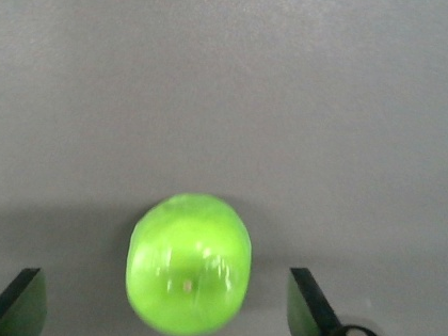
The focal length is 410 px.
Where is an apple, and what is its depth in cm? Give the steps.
Position in the image: (188, 269)
Opposite edges: (127, 262), (250, 269)
Span in the image = √((250 − 127)² + (269 − 262)²) = 123 px
True span ≈ 6.5 cm
Depth = focal length × true span / span in the image = 410 × 6.5 / 123 = 21.7 cm
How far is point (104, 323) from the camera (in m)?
0.282
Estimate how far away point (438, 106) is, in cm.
26.9
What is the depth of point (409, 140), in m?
0.271
